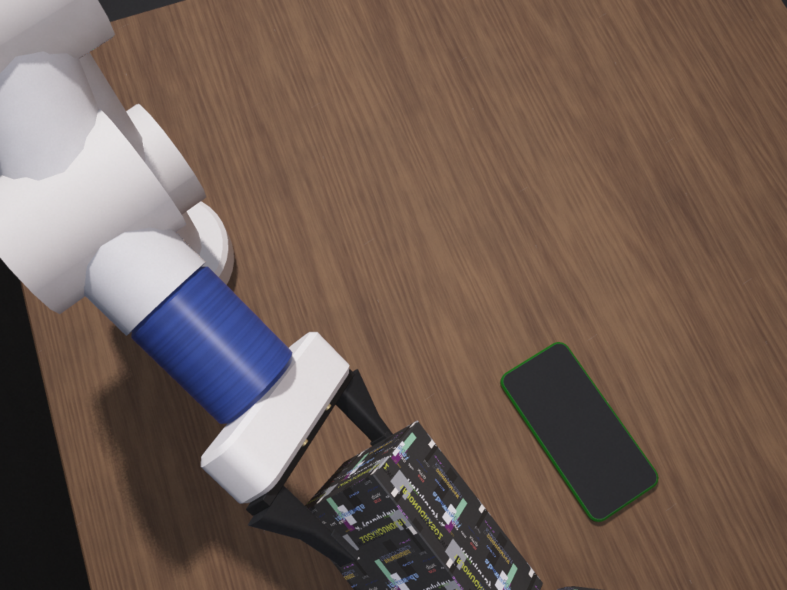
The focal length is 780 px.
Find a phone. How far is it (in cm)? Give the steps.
Pixel: (579, 432)
Edge pixels: (530, 357), (628, 503)
Apparent size = sqrt((628 - 530)**2 + (503 - 357)**2) = 176 px
True size ~ 14.2 cm
Distance from the camera = focal length * true size / apparent size = 780 * 14.2 / 176 = 62.9 cm
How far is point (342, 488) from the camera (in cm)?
47.7
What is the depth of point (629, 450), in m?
0.65
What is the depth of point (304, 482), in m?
0.65
